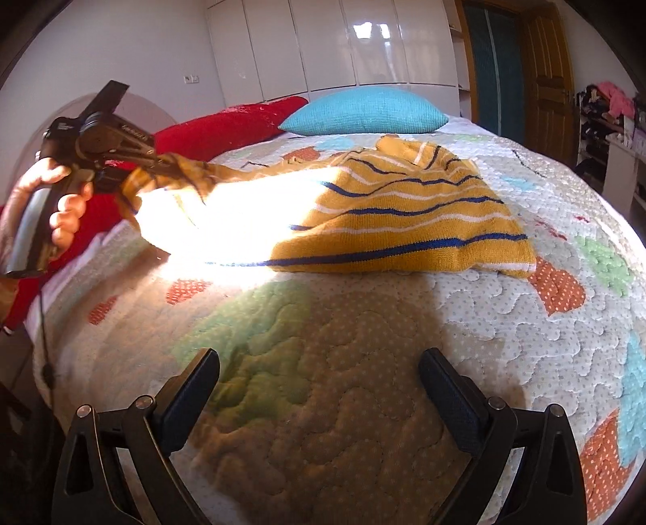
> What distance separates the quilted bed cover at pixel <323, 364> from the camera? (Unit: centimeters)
~11.7 cm
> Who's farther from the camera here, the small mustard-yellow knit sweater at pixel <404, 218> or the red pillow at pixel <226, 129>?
the red pillow
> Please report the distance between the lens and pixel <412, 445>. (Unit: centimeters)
~8.0 cm
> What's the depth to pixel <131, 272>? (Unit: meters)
~0.236 m
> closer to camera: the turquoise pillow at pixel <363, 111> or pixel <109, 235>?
pixel <109, 235>
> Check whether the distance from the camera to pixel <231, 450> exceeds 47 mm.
yes
